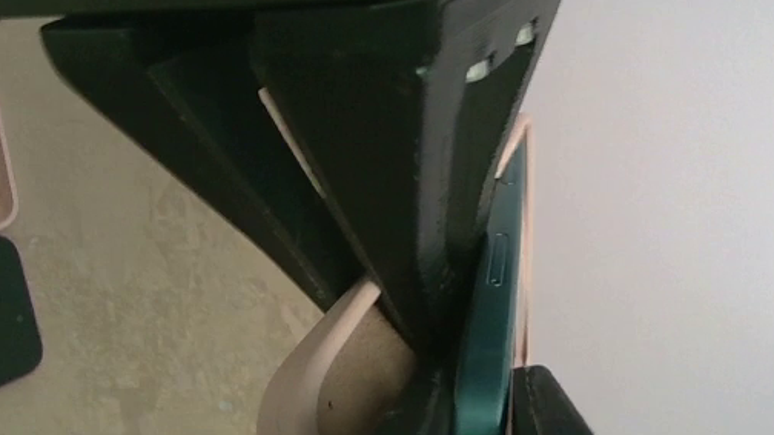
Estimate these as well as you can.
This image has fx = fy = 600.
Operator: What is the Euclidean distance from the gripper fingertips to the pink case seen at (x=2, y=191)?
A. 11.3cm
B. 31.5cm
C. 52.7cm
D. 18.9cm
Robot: B. 31.5cm
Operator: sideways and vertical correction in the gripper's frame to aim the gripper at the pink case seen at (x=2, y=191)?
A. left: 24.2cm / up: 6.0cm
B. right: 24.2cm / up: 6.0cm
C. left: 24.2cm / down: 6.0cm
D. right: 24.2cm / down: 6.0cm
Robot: C. left: 24.2cm / down: 6.0cm
